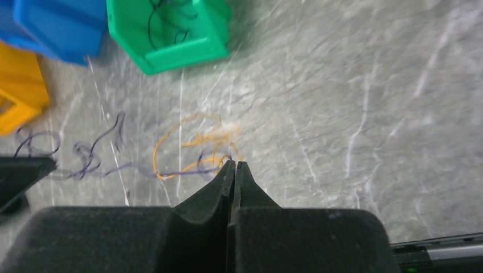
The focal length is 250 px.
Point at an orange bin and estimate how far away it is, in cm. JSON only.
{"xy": [24, 96], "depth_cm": 40.3}
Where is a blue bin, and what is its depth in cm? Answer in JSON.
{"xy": [52, 28], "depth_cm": 31.6}
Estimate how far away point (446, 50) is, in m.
0.23
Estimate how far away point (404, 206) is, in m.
0.25
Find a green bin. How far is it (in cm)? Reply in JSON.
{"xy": [170, 32], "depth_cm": 33.5}
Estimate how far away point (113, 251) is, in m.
0.03
